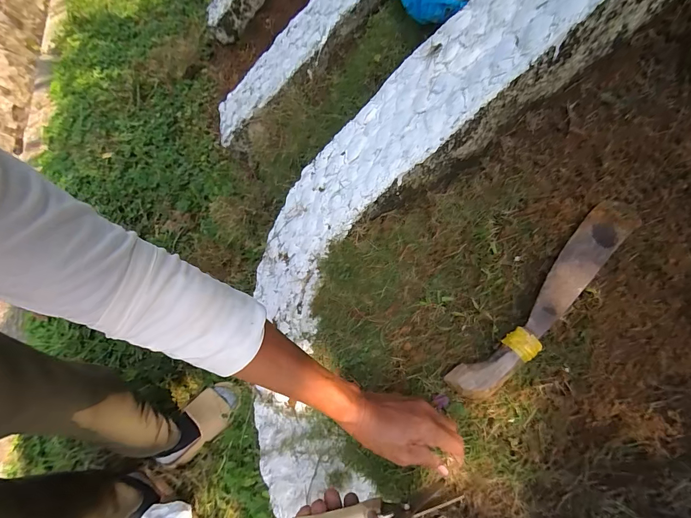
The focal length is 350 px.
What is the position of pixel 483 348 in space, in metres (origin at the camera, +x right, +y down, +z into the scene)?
(0.179, 0.115, 0.451)

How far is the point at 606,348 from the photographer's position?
414 millimetres

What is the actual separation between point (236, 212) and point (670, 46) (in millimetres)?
892

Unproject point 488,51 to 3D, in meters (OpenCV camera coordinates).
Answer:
(0.192, -0.278, 0.466)

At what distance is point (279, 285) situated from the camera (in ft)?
1.953

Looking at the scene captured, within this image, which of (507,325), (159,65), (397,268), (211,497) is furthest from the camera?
(159,65)

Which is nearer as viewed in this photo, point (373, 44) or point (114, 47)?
point (373, 44)

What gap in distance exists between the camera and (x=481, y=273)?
0.486m

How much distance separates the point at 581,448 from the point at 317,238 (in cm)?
43.0

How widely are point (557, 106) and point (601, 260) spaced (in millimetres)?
230

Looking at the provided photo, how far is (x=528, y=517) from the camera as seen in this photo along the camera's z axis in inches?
13.68

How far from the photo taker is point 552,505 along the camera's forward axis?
0.352m

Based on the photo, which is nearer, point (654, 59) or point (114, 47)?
point (654, 59)

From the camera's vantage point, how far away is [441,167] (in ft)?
1.726

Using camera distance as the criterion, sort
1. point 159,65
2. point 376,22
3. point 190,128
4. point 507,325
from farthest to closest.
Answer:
1. point 159,65
2. point 190,128
3. point 376,22
4. point 507,325

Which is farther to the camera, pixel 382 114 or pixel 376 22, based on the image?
pixel 376 22

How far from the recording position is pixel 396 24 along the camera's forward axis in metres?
0.668

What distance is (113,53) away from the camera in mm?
1882

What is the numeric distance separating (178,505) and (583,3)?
1127mm

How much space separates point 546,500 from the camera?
356mm

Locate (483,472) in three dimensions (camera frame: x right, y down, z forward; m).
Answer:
(0.151, 0.233, 0.381)

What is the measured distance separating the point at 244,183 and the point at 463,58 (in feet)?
2.240

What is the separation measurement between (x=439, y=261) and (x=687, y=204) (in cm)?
31.5
